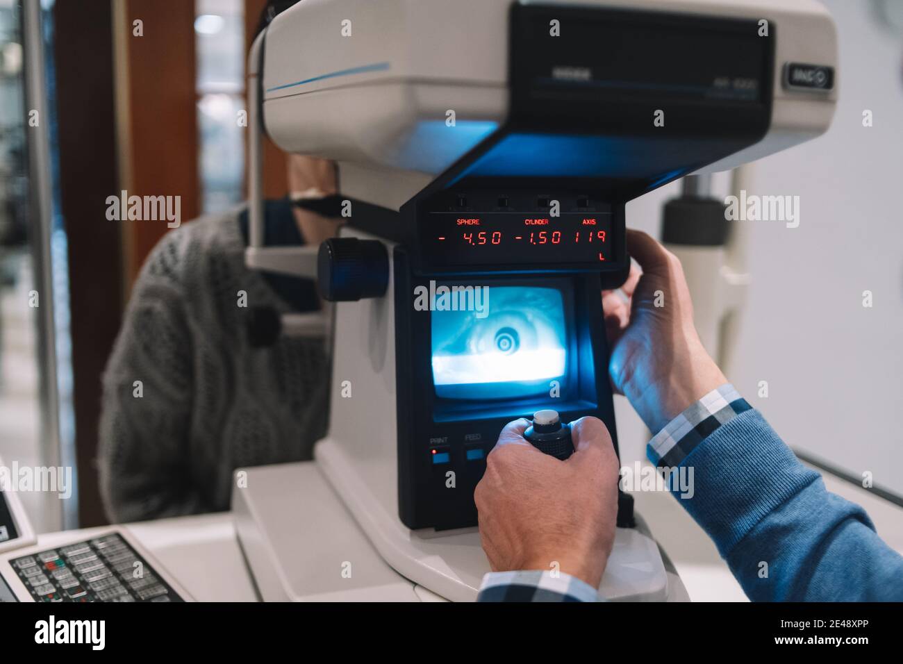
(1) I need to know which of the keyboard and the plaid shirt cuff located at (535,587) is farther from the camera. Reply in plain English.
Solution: My answer is the keyboard.
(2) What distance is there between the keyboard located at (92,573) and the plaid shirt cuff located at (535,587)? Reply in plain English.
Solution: Around 37.6 centimetres.
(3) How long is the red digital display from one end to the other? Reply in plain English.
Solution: 13.5 centimetres or so.
